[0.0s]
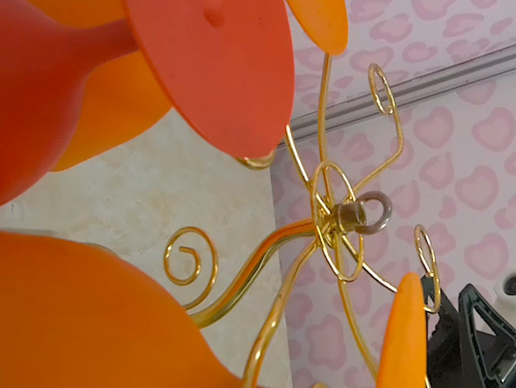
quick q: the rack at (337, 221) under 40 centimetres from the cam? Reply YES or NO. YES
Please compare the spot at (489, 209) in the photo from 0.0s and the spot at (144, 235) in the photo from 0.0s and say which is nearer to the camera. The spot at (144, 235) in the photo from 0.0s
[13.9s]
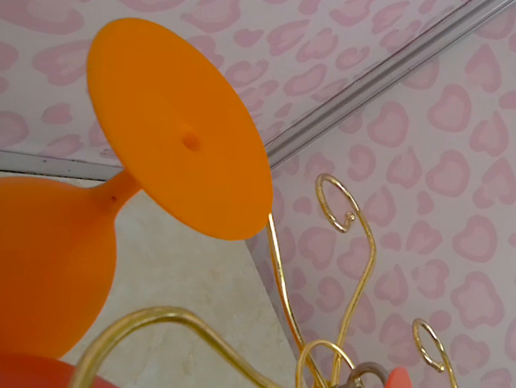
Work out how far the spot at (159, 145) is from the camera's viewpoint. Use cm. 15.4 centimetres
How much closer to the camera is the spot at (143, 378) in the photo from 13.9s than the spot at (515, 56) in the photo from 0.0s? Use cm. 18.2 centimetres
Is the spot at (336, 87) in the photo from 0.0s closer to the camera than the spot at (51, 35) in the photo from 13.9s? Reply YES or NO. NO
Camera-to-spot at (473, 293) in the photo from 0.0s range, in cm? 32.6 centimetres
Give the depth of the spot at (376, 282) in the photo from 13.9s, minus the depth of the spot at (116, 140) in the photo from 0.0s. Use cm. 51.7 centimetres
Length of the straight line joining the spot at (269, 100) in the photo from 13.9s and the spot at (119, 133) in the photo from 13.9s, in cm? 60.3 centimetres
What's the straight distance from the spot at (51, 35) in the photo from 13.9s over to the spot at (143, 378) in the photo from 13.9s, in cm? 32.6 centimetres
